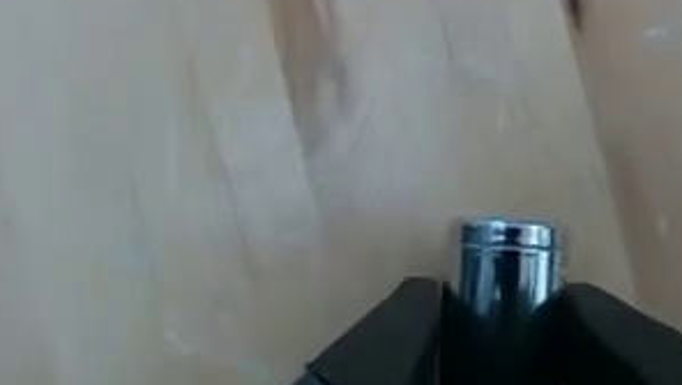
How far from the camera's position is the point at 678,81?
0.340ft

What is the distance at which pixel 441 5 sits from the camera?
109 millimetres

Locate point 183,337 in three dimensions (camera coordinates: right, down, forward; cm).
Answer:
(-2.3, 2.1, 11.2)

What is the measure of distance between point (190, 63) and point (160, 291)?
34 millimetres

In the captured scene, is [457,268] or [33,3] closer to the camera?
[457,268]

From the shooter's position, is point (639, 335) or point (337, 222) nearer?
point (639, 335)

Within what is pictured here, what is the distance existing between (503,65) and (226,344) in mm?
57

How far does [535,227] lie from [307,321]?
37 millimetres

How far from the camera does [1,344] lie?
116 millimetres

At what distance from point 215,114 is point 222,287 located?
2.5cm

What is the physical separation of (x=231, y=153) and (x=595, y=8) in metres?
0.058

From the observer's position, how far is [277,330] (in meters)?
0.110

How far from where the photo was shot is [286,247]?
111mm

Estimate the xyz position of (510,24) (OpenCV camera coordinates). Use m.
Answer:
(0.025, -0.025, 0.108)

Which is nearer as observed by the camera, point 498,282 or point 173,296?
point 498,282

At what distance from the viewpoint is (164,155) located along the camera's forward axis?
11.4 cm

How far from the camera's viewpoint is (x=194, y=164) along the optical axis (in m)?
0.113

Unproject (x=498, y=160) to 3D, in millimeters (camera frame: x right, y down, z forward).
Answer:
(23, -5, 107)

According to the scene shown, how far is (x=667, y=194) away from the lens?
4.06 inches

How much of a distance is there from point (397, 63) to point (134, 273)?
49mm

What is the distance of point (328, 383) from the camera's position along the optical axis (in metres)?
0.073
